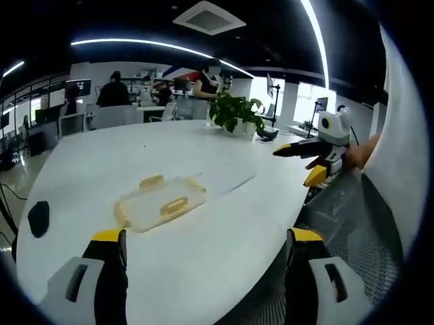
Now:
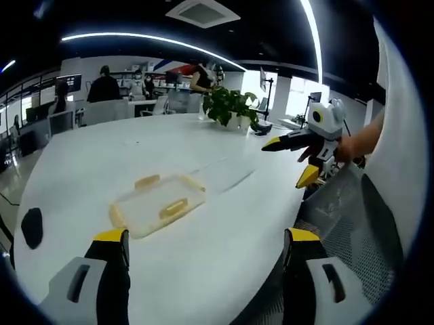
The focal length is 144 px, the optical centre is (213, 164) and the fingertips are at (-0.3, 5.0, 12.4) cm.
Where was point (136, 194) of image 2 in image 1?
[140, 193]
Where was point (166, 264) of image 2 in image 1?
[164, 257]
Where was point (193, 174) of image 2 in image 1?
[196, 176]
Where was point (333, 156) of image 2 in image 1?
[341, 159]
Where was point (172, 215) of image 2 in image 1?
[173, 212]
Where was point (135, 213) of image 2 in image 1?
[138, 210]
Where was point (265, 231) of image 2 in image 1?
[267, 231]
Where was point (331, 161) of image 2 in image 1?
[338, 163]
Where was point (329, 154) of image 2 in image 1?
[336, 157]
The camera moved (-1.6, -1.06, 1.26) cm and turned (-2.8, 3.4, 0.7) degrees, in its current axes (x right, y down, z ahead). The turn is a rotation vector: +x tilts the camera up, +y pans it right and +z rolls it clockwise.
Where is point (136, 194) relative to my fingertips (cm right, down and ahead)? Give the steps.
Same point in image 1: (140, 193)
Lens distortion: too large to triangulate
Depth ≈ 26.5 cm
Right of the camera ≈ -16.0 cm
Down from the camera ≈ 6.4 cm
Offset = (right, down, depth) - fingertips = (-16.0, 6.4, 26.5) - (-0.3, 5.0, 12.4) = (-15.7, 1.4, 14.1) cm
Would closing now pinch that exact spot? no
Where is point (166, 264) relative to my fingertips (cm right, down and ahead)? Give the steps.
Same point in image 1: (164, 257)
Lens distortion: too large to triangulate
Depth ≈ 15.3 cm
Right of the camera ≈ -6.4 cm
Down from the camera ≈ 13.7 cm
Offset = (right, down, depth) - fingertips = (-6.4, 13.7, 15.3) - (-0.3, 5.0, 12.4) = (-6.1, 8.7, 2.9) cm
Would closing now pinch that exact spot? no
